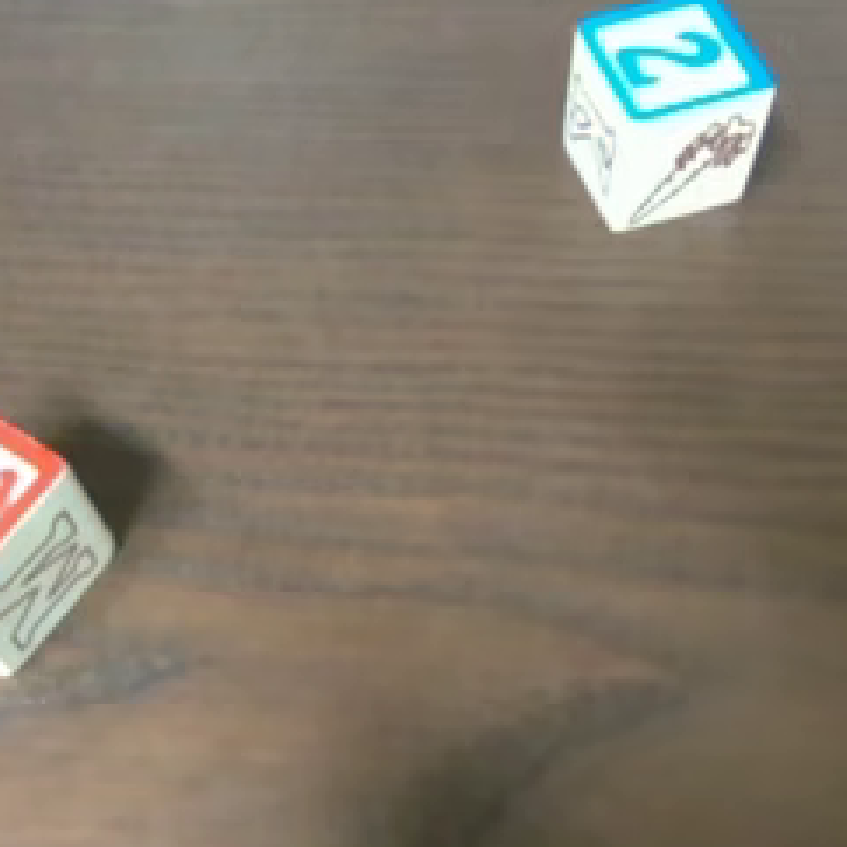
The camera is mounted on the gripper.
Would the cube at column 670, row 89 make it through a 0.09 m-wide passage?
Yep
